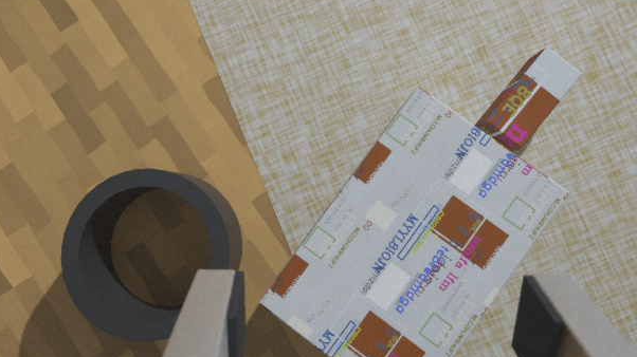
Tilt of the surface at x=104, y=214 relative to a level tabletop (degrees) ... 90°
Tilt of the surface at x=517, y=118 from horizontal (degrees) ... 0°
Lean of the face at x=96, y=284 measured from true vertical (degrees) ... 0°
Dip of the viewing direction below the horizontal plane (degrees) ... 88°
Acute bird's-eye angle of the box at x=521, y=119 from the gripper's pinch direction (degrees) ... 51°
